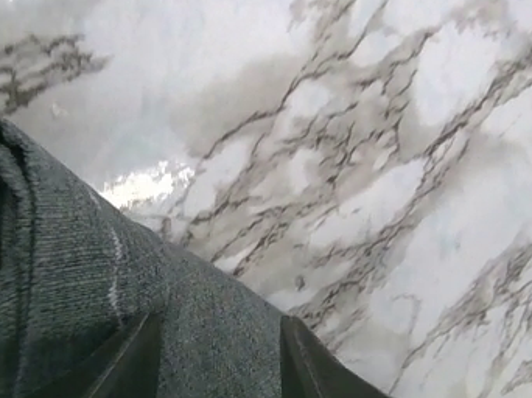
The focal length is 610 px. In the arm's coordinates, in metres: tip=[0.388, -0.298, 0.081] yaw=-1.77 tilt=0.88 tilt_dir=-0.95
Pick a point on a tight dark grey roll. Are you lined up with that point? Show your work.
Tight dark grey roll: at (16, 266)
Going straight down, the gripper lands at: (175, 307)
Offset right in the picture ≈ -0.045 m
Offset up in the picture ≈ 0.024 m
Picture right, in the arm's axes = (cos(yaw), sin(yaw)) = (cos(-1.77), sin(-1.77)) = (-0.198, -0.980)
Picture up, in the arm's axes = (-sin(yaw), cos(yaw)) = (0.980, -0.198)
Move = offset right × picture right + offset up × picture up = -0.045 × (-0.198, -0.980) + 0.024 × (0.980, -0.198) = (0.032, 0.039) m
New position = tip + move = (0.388, -0.298) + (0.032, 0.039) = (0.420, -0.259) m
Distance to move = √(0.032² + 0.039²) = 0.050 m
Lined up (within 0.02 m)? 0.050 ≥ 0.02, so no
